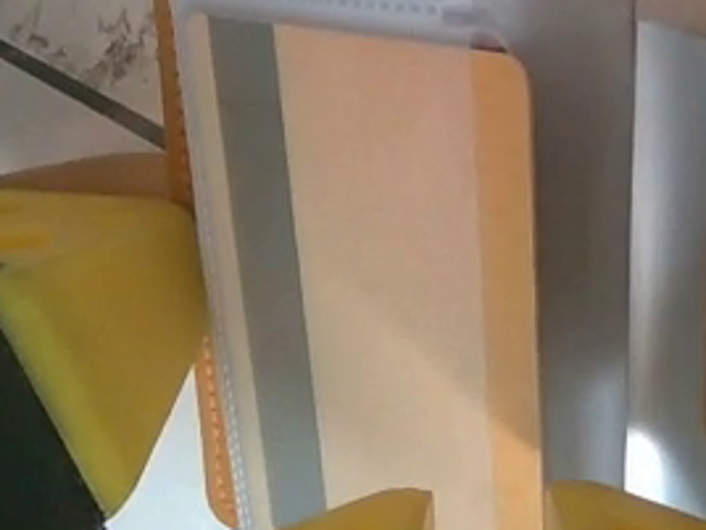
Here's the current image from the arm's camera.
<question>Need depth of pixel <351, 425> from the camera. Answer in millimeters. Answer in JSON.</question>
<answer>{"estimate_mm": 128}</answer>
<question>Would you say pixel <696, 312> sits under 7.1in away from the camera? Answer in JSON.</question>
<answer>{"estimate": true}</answer>
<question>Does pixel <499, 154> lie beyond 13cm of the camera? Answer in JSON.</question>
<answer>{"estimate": false}</answer>
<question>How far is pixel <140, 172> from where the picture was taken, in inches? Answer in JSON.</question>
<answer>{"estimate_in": 6.9}</answer>
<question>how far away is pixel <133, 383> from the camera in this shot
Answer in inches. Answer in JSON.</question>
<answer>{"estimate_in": 5.5}</answer>
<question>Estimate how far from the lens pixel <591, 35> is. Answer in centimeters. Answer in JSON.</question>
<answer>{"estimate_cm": 9.4}</answer>
